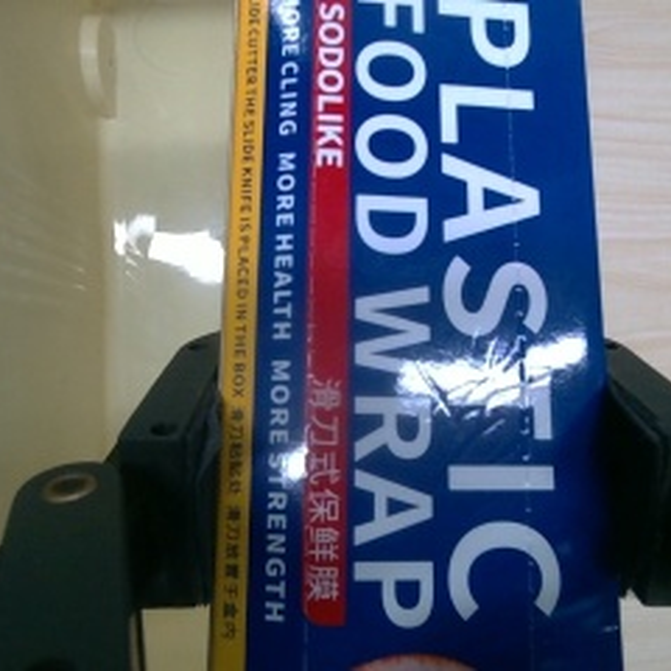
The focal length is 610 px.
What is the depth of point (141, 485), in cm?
7.2
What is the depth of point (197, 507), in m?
0.07
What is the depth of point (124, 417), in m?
0.34
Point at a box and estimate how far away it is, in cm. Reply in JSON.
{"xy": [412, 510], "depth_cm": 8.1}
